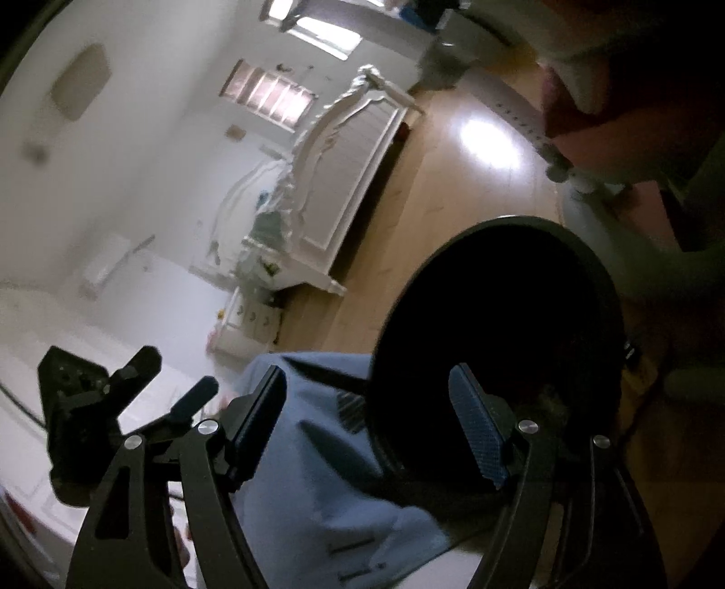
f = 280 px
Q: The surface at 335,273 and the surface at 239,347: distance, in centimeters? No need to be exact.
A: About 138 centimeters.
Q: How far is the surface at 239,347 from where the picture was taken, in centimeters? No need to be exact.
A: About 263 centimeters.
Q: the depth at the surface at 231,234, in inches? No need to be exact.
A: About 126 inches.
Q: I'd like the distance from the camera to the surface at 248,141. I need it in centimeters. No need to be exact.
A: About 331 centimeters.
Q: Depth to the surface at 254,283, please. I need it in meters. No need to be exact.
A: About 3.02 meters.
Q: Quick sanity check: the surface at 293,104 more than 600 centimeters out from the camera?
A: No.
